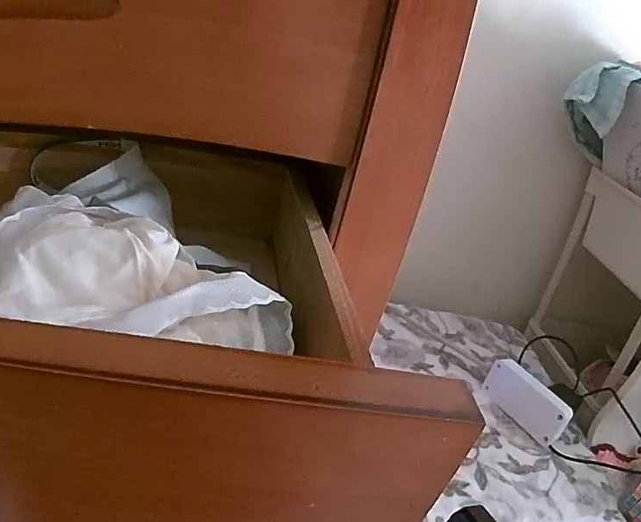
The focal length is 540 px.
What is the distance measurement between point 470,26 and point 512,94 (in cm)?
45.9

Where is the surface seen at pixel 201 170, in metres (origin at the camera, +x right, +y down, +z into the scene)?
(-0.089, -0.071, 0.397)

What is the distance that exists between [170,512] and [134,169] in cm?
28.1

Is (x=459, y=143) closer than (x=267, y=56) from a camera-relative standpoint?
No

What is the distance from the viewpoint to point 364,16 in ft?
0.888

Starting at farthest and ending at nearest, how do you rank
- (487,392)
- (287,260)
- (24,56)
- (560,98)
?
(560,98), (487,392), (287,260), (24,56)

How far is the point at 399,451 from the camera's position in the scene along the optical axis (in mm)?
138

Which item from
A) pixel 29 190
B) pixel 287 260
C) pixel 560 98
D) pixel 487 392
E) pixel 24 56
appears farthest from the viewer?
pixel 560 98

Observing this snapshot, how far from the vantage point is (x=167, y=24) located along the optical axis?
25.6 cm

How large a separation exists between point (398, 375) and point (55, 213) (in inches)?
7.61

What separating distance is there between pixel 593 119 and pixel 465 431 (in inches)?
24.49

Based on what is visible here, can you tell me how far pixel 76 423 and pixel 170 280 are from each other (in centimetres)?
11.7

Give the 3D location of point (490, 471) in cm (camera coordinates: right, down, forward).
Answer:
(18.2, 20.6, 50.0)

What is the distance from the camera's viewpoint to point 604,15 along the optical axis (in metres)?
0.646

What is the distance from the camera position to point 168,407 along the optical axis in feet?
0.396

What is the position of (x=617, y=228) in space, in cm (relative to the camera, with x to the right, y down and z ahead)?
(42.7, -6.2, 67.8)

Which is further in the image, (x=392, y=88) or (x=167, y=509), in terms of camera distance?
(x=392, y=88)

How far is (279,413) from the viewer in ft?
0.415

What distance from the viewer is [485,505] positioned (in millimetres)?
458

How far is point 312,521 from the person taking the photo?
0.148 meters

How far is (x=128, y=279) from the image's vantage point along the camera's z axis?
0.730 ft

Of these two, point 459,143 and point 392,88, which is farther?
point 459,143

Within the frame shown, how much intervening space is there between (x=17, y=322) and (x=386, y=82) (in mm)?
229
